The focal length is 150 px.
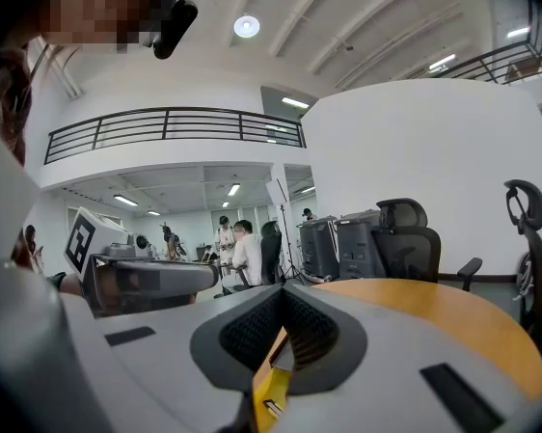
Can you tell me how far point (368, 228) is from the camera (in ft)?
5.111

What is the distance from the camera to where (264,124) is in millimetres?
3295

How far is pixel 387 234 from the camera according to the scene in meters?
0.707

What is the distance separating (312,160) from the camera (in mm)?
3199

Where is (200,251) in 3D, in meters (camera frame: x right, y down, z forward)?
(-3.149, 1.525, 6.080)

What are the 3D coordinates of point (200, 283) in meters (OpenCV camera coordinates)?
(-0.067, 0.062, 0.123)

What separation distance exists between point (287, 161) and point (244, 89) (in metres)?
2.474

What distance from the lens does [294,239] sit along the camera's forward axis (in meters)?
2.685

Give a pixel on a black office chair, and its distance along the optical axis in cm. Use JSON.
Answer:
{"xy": [408, 237], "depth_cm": 52.6}

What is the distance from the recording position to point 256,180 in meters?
4.782

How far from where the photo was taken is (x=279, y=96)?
14.016ft

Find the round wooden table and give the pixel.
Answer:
(454,322)

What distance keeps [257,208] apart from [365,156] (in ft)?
16.516

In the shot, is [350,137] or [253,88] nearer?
[350,137]

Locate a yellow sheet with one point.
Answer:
[269, 393]

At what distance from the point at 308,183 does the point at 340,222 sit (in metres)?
4.039

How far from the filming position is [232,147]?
2.750 metres

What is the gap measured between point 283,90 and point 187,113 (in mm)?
2984

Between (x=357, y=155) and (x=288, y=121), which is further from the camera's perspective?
(x=288, y=121)

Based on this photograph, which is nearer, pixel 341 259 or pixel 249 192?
pixel 341 259
